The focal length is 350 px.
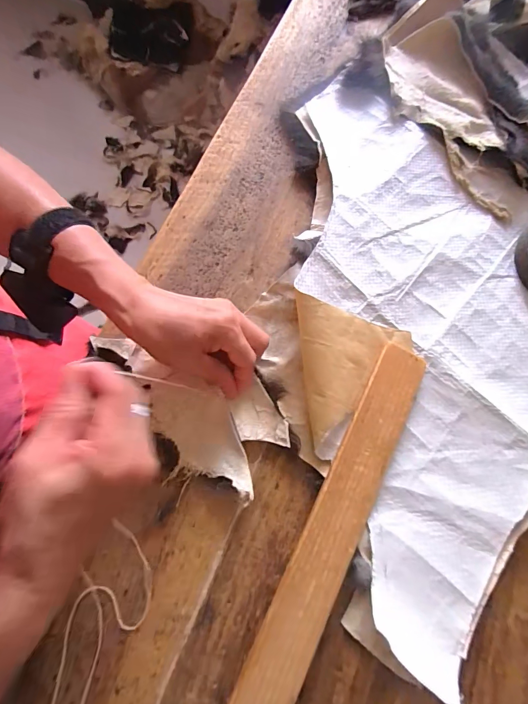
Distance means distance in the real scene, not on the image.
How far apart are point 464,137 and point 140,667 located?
1.981 feet

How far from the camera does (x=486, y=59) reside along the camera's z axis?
1.193 feet

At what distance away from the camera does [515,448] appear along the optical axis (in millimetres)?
337

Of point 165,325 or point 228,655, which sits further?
point 228,655

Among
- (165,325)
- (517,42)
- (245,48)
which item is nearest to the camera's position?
(165,325)

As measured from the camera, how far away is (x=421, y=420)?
1.151 ft

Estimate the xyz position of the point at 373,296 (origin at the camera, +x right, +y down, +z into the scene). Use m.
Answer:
(0.118, -0.064, 0.360)

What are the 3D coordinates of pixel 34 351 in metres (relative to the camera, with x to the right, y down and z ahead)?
(-0.322, -0.013, 0.525)

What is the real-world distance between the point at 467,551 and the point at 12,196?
481 millimetres

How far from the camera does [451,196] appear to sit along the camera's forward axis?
37.8 centimetres

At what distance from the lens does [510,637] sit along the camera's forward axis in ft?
1.11

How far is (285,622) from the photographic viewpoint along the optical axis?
0.33 metres

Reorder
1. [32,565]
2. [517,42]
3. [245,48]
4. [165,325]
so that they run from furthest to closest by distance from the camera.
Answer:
[245,48] → [517,42] → [165,325] → [32,565]

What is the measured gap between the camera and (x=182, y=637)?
13.30 inches

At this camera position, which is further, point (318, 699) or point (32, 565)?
point (318, 699)

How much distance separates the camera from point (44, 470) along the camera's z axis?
0.752 feet

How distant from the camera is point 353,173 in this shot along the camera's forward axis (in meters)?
0.37

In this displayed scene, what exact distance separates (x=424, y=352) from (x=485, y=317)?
0.264 ft

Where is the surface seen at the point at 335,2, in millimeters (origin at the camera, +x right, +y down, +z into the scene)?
(104, -505, 421)

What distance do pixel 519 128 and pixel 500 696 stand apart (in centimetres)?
55.8

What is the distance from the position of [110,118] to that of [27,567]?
1574mm

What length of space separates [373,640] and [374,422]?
6.62 inches

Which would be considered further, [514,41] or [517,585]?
[514,41]
